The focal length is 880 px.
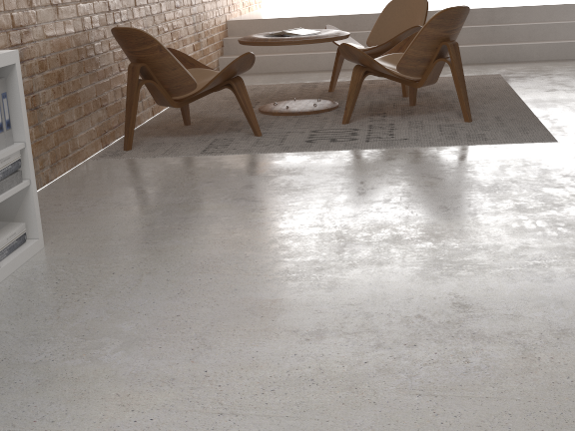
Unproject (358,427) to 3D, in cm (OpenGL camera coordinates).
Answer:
(17, -50, -210)

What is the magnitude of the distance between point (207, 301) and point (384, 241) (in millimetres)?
807

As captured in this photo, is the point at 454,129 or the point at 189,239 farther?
the point at 454,129

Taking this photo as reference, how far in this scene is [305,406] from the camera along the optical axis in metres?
2.22

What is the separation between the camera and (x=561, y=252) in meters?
3.14

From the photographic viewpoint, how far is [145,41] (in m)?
5.27

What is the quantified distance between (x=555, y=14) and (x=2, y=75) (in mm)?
6952

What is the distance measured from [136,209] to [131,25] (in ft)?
7.96

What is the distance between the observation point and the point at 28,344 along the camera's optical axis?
8.95ft

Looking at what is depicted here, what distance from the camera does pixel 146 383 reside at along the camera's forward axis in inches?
95.1

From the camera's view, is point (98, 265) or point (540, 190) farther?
point (540, 190)

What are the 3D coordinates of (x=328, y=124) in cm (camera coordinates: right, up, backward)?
(28, 61, -591)

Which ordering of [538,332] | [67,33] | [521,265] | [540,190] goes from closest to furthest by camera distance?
[538,332] < [521,265] < [540,190] < [67,33]

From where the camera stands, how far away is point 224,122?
625cm

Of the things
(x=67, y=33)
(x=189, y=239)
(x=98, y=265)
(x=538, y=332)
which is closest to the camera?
(x=538, y=332)

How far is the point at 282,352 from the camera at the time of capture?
2.53m

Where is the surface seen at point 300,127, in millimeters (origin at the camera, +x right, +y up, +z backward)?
(90, 589, -5872)

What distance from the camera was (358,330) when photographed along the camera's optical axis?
2.63 m

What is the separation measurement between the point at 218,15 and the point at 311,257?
617cm

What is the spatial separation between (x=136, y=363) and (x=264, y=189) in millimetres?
1909

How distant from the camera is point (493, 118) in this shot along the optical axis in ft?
18.8

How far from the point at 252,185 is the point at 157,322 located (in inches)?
67.2

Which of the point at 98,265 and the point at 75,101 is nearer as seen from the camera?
the point at 98,265
